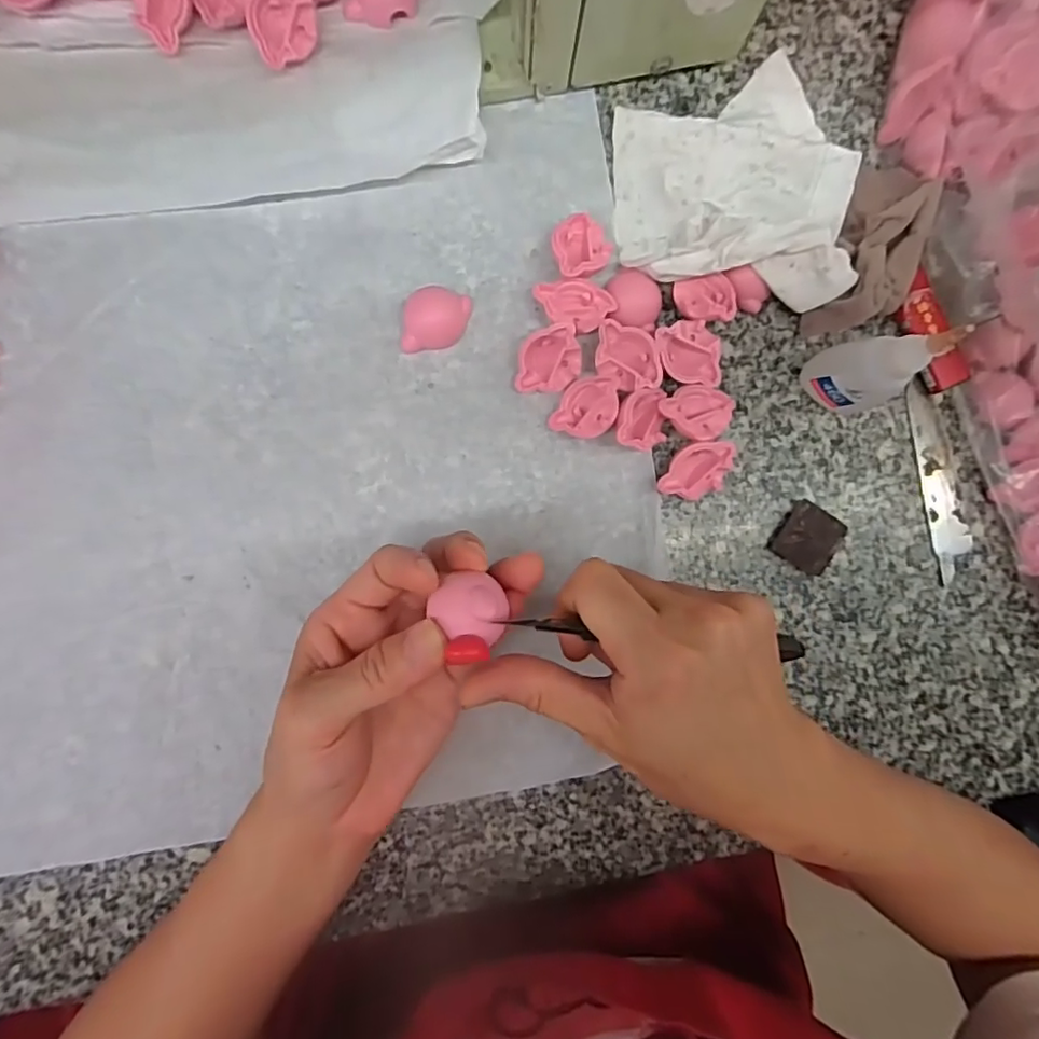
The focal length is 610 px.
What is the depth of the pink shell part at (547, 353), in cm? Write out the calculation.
Edge pixels: (553, 324), (553, 392)
Real span ≈ 3.3 cm
Apparent span = 392 - 324 = 68 px
Depth = focal length × real span / apparent span = 610 × 3.3 / 68 = 29.6 cm
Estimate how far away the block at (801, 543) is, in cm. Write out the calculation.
Edge pixels: (780, 520), (834, 555)
Real span ≈ 3.2 cm
Apparent span = √((834 - 780)² + (555 - 520)²) = 64 px
Depth = focal length × real span / apparent span = 610 × 3.2 / 64 = 30.5 cm
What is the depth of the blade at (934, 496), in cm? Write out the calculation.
Edge pixels: (910, 383), (955, 569)
Real span ≈ 9.7 cm
Apparent span = √((955 - 910)² + (569 - 383)²) = 191 px
Depth = focal length × real span / apparent span = 610 × 9.7 / 191 = 31.0 cm
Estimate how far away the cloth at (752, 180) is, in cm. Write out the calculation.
Edge pixels: (782, 49), (782, 302)
Real span ≈ 11.9 cm
Apparent span = 302 - 49 = 253 px
Depth = focal length × real span / apparent span = 610 × 11.9 / 253 = 28.7 cm
